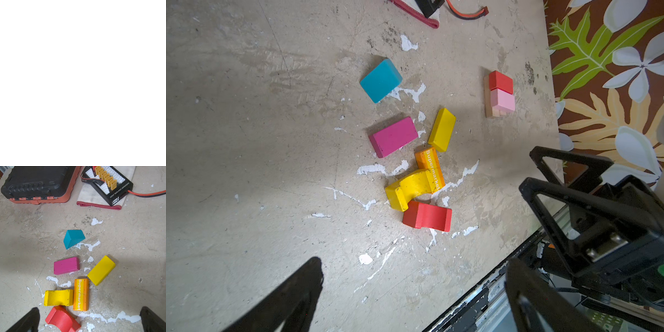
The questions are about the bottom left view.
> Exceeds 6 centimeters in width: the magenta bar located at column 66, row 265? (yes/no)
no
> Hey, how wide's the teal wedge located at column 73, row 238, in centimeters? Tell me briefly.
Around 3.8 centimeters across.
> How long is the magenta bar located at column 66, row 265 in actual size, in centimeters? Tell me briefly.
Around 6.4 centimeters long.
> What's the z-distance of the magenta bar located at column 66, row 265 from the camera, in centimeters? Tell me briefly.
Around 23.6 centimeters.
